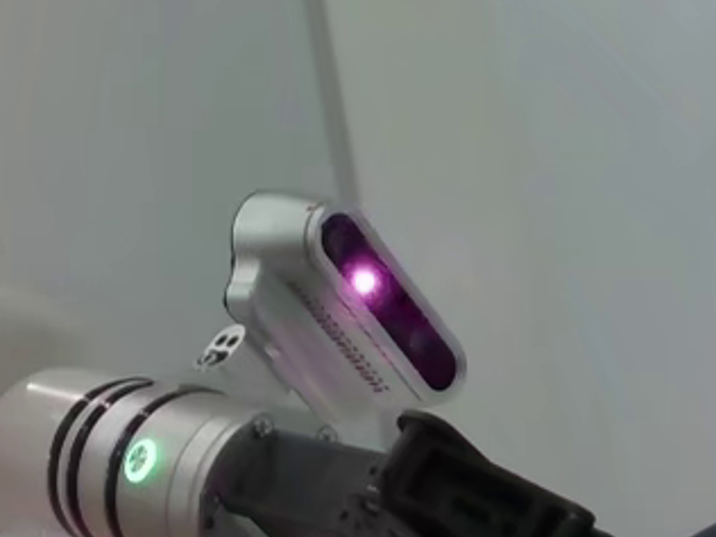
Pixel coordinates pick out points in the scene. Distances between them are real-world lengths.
The spot at (470, 266) is how far from the spot at (184, 438)?
72.1 centimeters.
What's the depth to the spot at (612, 254)?
89.3 centimeters.
How far is the spot at (671, 329) away from the spot at (633, 309)?
4.5 centimeters.
Is the spot at (395, 130) located more distant from the camera compared to the spot at (633, 309)? (Y/N)
Y.
Could you estimate how far the spot at (470, 266) is from the camera?
111.9 centimeters.
Determine whether the spot at (184, 438) is located at a distance greater than 20 centimeters from the camera. (Y/N)
Y.
What's the depth to the spot at (399, 225)?
126.0 centimeters.
what depth is the spot at (671, 329) at
83.8 centimeters.
